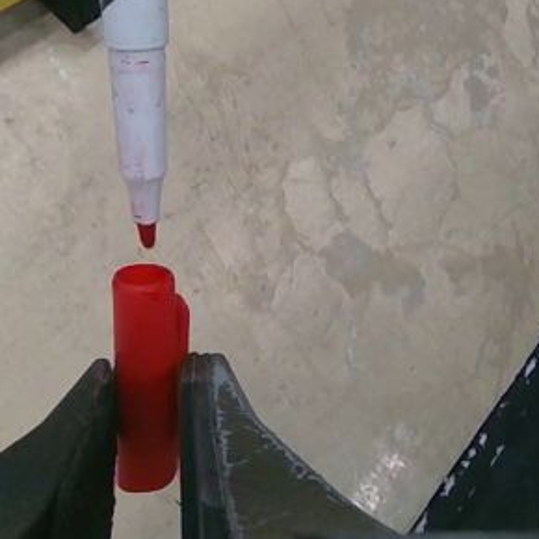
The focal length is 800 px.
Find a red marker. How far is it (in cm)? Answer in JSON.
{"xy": [145, 303], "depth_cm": 13.4}
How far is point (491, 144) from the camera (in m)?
0.393
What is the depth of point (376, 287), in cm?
34.1
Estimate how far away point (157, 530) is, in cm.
27.8
